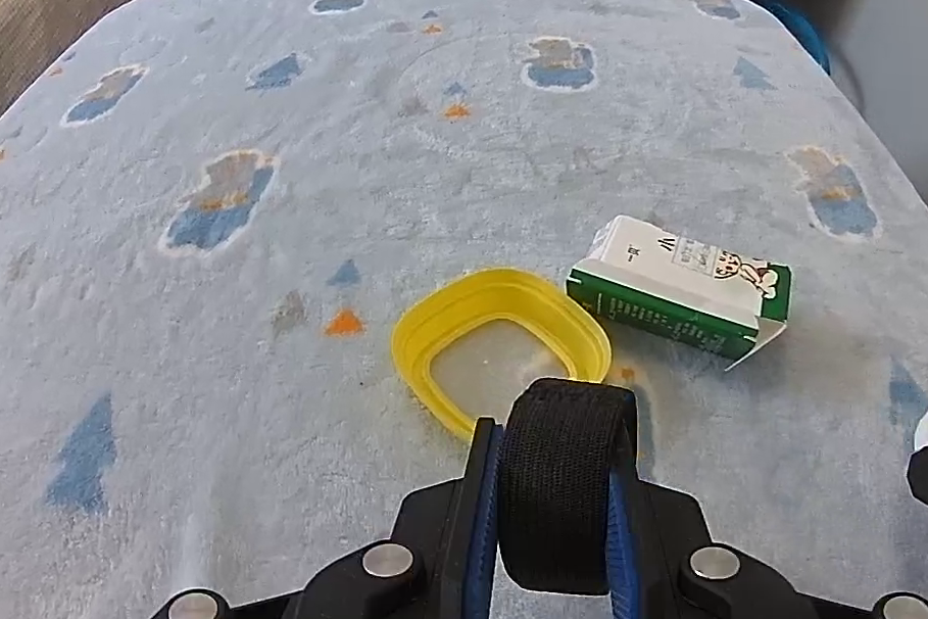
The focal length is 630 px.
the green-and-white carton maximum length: 8.3 centimeters
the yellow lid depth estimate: 25.0 centimeters
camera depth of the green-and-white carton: 23.7 centimeters
